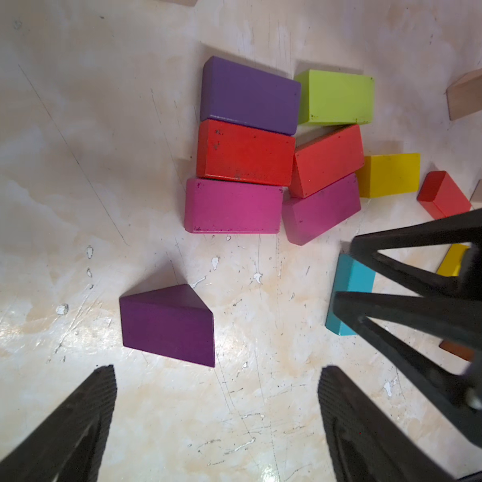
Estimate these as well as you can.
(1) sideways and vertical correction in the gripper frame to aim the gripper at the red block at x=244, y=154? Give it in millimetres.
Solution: 19 mm to the right, 54 mm up.
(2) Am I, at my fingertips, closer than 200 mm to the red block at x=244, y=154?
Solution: Yes.
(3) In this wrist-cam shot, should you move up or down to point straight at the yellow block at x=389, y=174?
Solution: Up.
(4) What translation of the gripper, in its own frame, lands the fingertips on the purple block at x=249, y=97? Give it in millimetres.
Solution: 21 mm to the right, 82 mm up, 108 mm forward.
